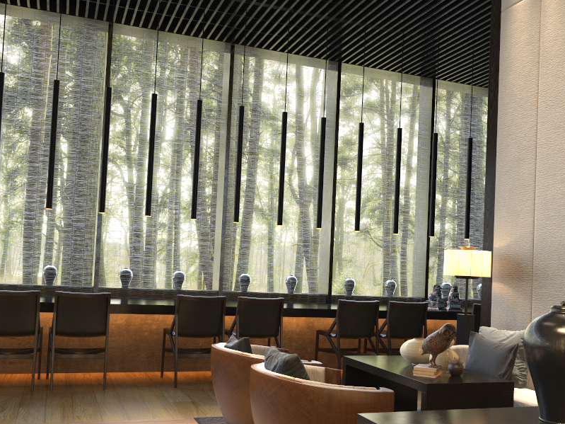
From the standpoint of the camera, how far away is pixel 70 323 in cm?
537

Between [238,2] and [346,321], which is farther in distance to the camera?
[238,2]

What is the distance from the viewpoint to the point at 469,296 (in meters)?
24.4

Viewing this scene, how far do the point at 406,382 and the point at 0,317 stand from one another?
3489mm

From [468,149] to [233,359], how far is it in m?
5.19

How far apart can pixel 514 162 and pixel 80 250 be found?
55.0 ft

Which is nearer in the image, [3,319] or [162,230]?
[3,319]

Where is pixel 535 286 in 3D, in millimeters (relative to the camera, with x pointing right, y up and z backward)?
(1941, -569, -4752)

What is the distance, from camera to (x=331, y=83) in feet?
28.8

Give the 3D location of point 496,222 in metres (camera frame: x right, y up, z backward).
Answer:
(1.80, -0.09, -5.25)

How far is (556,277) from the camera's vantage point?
4.56 metres

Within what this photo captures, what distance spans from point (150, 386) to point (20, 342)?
138cm

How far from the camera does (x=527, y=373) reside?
4307mm

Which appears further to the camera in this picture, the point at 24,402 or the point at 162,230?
the point at 162,230

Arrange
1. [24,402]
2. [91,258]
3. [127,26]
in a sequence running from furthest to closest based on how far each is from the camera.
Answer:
[91,258], [127,26], [24,402]

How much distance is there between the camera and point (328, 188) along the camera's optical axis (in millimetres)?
8480

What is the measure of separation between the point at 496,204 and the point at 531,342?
116 inches

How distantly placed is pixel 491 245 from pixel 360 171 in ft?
7.50

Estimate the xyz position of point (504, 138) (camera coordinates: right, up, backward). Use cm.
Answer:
(186, 61, -525)

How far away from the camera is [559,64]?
473 centimetres

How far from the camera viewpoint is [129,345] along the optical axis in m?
6.23

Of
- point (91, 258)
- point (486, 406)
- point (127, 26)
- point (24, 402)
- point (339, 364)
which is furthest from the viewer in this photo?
point (91, 258)

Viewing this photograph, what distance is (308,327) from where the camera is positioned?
6.89 meters
